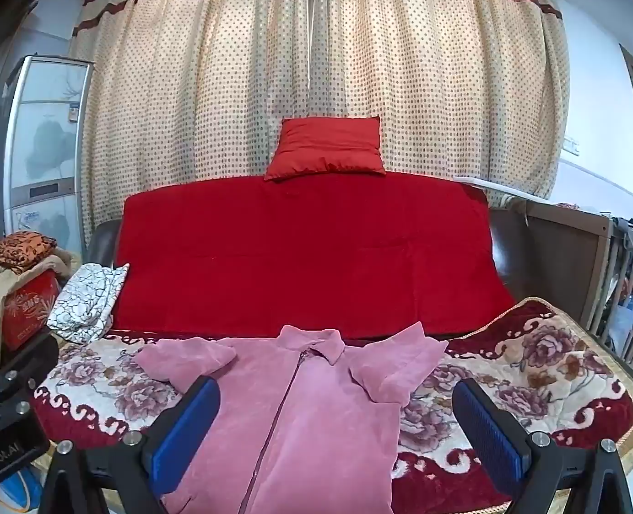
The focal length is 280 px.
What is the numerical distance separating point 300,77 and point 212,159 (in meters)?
0.25

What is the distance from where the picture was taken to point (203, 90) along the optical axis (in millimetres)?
491

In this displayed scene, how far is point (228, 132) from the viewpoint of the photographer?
0.53m

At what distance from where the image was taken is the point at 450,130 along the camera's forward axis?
0.52m

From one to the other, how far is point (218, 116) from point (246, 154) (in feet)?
0.36

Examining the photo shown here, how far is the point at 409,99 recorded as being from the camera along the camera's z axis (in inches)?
19.83

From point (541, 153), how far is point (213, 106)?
2.589ft

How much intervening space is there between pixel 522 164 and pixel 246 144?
0.65 m

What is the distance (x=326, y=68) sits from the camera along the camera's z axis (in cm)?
47.8

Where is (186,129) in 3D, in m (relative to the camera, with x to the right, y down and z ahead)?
(-0.296, -0.296, 0.540)

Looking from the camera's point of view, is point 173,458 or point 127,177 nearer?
point 173,458

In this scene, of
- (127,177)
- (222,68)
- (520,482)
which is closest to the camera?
(520,482)

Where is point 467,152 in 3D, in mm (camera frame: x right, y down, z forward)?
(333, -248, 534)

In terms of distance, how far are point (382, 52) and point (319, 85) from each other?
0.15 m

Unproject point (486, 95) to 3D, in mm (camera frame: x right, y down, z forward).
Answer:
(380, -392, 482)

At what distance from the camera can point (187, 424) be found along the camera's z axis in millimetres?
69

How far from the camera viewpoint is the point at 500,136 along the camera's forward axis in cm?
50.4

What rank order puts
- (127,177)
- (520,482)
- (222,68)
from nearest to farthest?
(520,482) → (222,68) → (127,177)

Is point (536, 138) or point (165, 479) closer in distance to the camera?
point (165, 479)

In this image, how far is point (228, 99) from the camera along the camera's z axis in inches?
19.81

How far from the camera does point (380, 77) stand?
1.577 feet

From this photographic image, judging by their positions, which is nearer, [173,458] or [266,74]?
[173,458]

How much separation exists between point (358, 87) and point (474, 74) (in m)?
0.28
